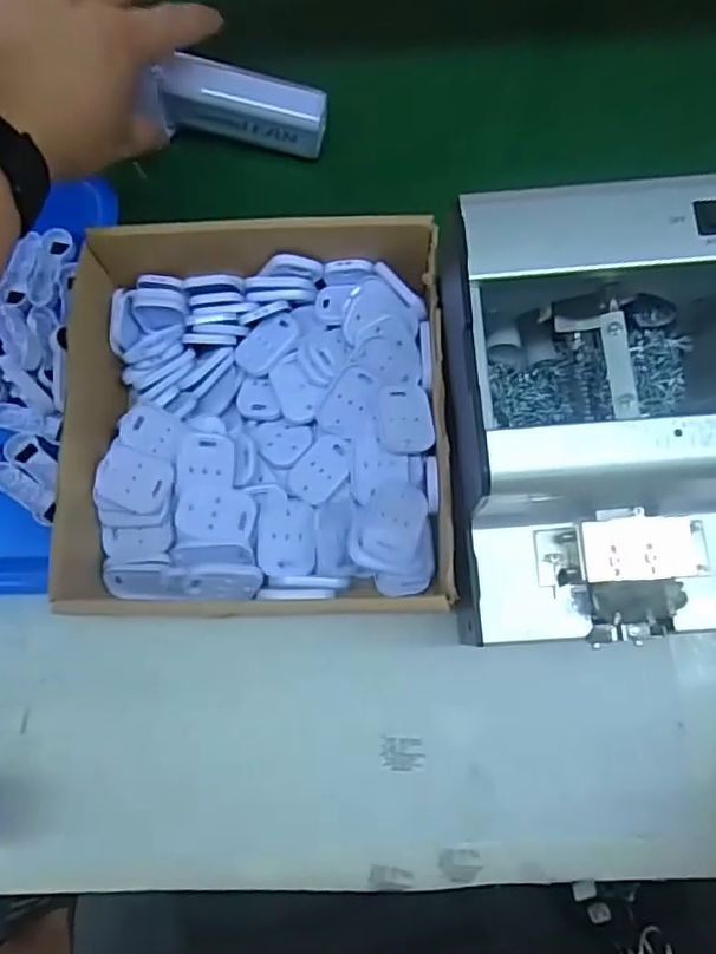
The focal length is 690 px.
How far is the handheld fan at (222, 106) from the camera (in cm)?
42.7
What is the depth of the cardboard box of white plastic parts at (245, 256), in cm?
36.1
